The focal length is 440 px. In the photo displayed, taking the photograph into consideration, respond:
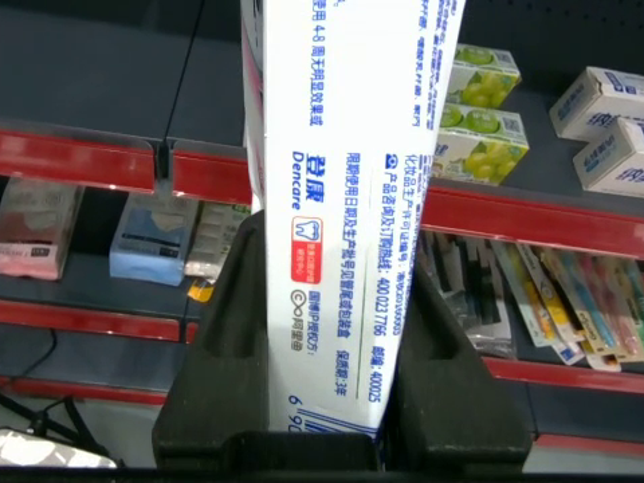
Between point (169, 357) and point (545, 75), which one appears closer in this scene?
point (545, 75)

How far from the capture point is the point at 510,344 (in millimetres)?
775

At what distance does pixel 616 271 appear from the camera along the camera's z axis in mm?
898

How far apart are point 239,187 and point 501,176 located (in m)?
0.22

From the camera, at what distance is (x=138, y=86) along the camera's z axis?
0.37m

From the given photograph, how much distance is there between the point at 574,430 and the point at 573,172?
3.135 ft

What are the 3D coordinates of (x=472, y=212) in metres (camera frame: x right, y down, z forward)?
(0.127, -0.024, 0.389)

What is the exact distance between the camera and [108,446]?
1.01m

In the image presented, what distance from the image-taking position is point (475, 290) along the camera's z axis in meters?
0.78

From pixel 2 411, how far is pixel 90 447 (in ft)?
0.81

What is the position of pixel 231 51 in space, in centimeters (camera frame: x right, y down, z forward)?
(-8.9, -18.4, 41.6)

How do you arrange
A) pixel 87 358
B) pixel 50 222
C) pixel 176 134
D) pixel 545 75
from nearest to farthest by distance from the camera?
pixel 176 134
pixel 545 75
pixel 50 222
pixel 87 358

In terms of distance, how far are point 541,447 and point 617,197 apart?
103.5 centimetres

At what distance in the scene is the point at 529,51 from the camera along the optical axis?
1.714 ft

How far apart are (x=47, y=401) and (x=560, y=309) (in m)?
1.14

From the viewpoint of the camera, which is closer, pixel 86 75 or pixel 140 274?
pixel 86 75

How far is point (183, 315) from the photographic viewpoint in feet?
2.28

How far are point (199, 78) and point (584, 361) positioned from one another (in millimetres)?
784

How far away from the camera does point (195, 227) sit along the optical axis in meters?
0.74

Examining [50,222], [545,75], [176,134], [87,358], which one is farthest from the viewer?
[87,358]

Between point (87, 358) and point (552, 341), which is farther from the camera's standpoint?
point (87, 358)

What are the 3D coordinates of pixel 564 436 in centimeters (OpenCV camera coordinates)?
(58.0, 47.3, 112.0)

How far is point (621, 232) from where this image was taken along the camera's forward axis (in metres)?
0.42
